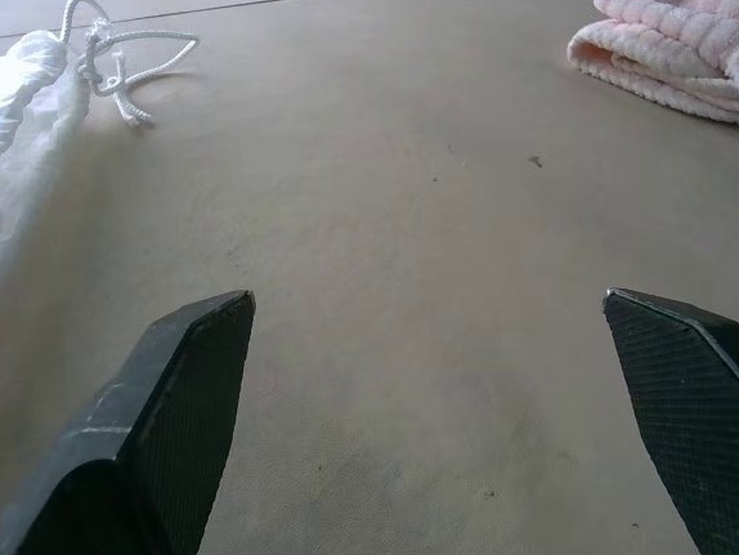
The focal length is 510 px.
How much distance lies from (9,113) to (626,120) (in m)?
0.250

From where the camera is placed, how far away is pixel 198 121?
21.3 centimetres

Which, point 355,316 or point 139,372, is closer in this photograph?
point 139,372

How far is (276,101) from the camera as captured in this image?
22.7cm

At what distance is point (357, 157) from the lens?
0.663ft

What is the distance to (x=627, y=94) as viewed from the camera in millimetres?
259

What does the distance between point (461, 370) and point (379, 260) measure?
0.047 meters

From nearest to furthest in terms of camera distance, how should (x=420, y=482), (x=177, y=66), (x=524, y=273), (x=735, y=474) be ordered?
1. (x=735, y=474)
2. (x=420, y=482)
3. (x=524, y=273)
4. (x=177, y=66)

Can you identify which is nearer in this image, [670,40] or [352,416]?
[352,416]

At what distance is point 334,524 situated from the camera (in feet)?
0.362

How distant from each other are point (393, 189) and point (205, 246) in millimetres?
71

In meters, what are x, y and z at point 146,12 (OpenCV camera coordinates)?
(-0.122, -0.145, 0.277)

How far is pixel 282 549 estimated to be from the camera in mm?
106

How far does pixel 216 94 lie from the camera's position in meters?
0.228

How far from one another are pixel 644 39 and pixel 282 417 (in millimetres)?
257

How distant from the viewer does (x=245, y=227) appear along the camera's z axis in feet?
0.567

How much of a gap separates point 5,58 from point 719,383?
0.229 metres

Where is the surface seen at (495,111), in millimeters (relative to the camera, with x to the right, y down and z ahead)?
(59, -78, 234)

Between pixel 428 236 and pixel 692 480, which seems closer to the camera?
pixel 692 480

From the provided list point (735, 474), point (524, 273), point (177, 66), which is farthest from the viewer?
point (177, 66)

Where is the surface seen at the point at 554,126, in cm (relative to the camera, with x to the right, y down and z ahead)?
(8.5, -6.9, 22.9)

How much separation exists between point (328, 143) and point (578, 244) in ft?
0.343

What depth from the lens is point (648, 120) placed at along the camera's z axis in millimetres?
240
